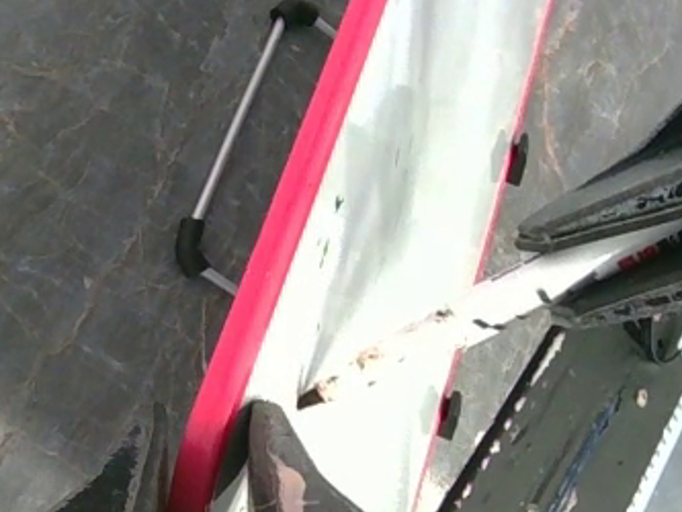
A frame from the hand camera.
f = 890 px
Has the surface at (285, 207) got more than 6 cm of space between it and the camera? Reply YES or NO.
YES.
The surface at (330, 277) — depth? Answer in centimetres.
About 16.8 cm from the camera.
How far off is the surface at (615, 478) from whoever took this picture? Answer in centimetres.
It's roughly 56.0 cm from the lens.
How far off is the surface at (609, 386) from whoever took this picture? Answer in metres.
That's 0.572 m.
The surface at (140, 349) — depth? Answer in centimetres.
It's 36.1 cm away.
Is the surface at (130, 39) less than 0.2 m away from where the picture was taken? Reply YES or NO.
NO.
